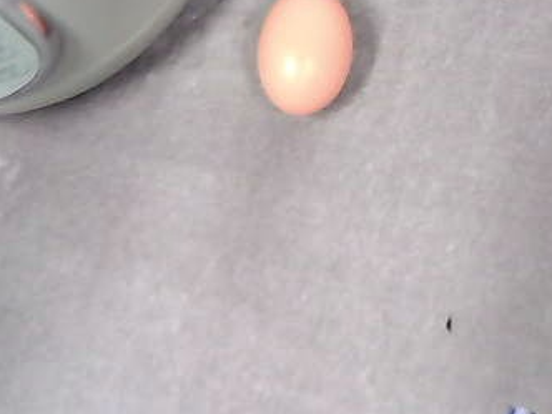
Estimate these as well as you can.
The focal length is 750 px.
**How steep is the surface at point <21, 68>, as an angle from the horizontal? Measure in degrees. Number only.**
83

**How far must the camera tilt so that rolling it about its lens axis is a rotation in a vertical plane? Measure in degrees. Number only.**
67

